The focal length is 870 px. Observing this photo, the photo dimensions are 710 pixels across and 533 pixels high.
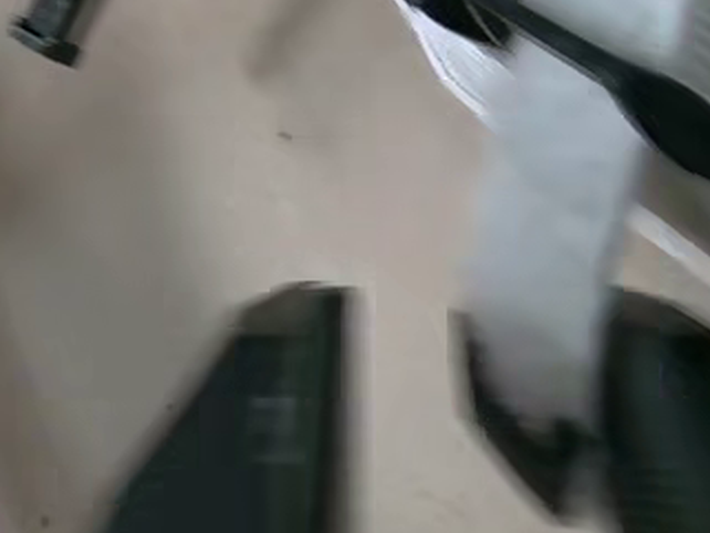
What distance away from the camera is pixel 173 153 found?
8.68 inches

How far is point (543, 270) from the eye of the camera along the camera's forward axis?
78 mm

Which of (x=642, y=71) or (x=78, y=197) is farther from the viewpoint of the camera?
(x=78, y=197)

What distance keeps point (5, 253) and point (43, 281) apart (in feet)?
0.07

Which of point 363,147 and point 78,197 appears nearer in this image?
point 363,147

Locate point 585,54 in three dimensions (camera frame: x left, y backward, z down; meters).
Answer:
(-0.020, -0.074, -0.018)

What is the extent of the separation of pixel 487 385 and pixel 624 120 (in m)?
0.03

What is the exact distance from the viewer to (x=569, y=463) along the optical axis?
81mm

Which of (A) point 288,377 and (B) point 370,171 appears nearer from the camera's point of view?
(A) point 288,377

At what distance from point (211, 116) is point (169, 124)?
0.57 inches

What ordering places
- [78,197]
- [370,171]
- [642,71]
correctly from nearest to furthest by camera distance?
[642,71]
[370,171]
[78,197]

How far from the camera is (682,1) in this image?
7.2cm

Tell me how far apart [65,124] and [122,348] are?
7.8 centimetres

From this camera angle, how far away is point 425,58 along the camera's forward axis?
0.18 meters

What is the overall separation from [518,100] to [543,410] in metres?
0.03

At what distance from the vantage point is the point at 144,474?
0.07m

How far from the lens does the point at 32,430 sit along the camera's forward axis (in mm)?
221

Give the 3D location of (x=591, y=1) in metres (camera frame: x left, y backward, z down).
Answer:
(-0.021, -0.075, -0.024)

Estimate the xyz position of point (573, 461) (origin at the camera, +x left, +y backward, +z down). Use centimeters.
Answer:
(-2.0, -8.1, 1.8)

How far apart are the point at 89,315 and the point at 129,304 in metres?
0.01

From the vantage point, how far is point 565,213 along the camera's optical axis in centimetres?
7.7

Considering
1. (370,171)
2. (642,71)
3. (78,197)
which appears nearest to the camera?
(642,71)

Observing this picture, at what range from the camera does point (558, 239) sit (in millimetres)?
77
